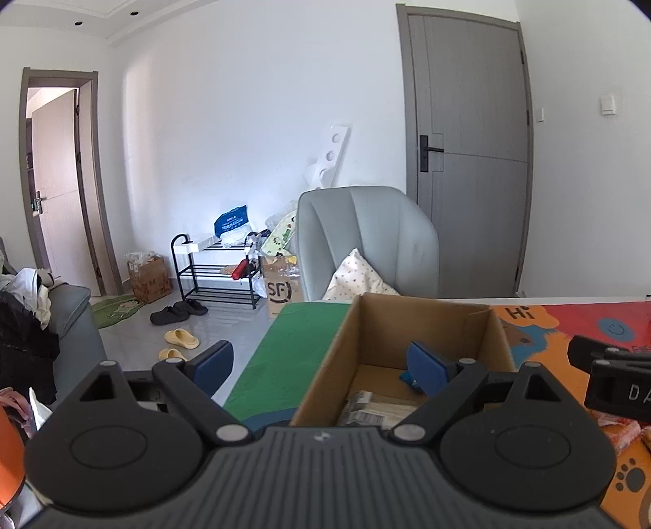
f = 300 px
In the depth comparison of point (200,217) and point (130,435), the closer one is point (130,435).
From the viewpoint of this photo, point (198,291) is 2.3 m away.
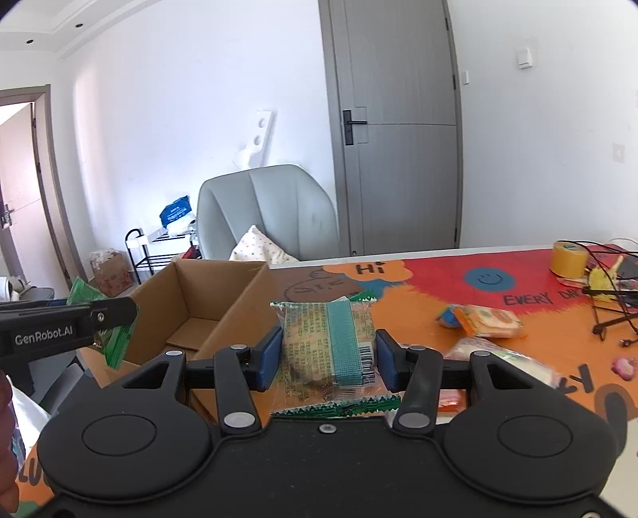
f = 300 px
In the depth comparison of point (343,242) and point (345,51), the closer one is point (345,51).
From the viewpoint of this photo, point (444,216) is 2.0 m away.
